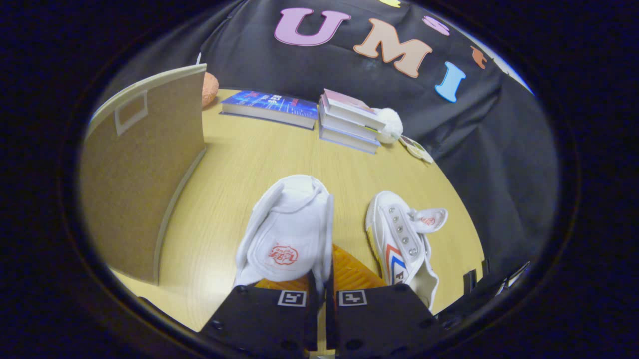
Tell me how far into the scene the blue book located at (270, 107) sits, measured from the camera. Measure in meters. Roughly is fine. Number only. 0.35
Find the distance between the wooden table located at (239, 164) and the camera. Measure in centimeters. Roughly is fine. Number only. 24
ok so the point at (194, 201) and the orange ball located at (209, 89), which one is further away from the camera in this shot orange ball located at (209, 89)
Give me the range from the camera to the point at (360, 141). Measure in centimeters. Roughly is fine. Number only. 39
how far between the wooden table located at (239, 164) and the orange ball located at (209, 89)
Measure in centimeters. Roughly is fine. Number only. 34
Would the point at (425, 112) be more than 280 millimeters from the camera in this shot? yes
